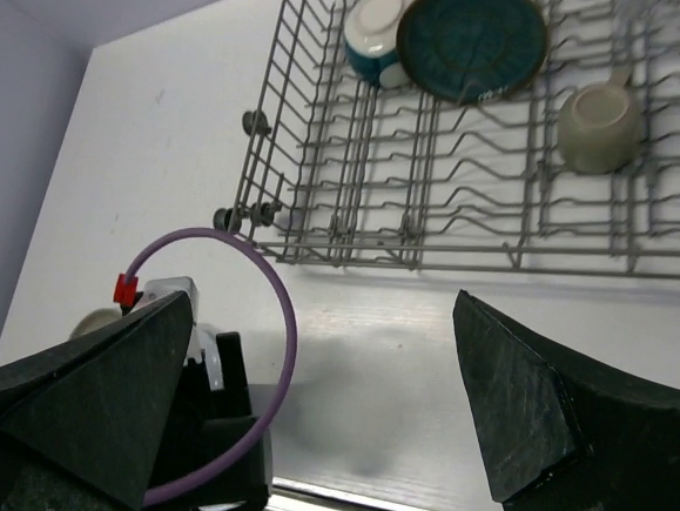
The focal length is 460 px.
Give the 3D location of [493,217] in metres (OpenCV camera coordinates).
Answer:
(0.148, -0.036, 0.443)

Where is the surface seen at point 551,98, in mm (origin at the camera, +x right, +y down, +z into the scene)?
(208, -155, 451)

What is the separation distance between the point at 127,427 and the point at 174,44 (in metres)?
0.827

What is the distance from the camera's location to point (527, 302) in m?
0.409

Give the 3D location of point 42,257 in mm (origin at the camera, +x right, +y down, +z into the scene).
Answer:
(-501, 4, 767)

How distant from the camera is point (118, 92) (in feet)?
2.699

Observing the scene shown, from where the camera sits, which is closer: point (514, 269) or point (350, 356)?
point (514, 269)

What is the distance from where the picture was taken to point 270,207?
53.4cm

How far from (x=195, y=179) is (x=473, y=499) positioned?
0.520 m

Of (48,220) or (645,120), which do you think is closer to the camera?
(645,120)

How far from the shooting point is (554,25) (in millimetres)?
473

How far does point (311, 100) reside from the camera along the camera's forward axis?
59.8cm

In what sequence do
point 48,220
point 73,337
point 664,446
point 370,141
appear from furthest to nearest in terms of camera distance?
1. point 48,220
2. point 73,337
3. point 370,141
4. point 664,446

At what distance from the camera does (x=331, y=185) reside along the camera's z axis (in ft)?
1.773

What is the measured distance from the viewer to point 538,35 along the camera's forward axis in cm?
40.6

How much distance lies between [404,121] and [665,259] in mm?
288

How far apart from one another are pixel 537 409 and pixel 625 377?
0.054ft

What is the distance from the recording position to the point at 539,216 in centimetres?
42.1

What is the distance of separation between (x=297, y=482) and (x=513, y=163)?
0.377 metres

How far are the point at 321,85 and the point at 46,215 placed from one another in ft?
1.819

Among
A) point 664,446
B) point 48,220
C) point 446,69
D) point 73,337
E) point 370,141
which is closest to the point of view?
point 664,446

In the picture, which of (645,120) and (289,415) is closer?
(645,120)

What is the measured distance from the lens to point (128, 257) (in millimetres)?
668
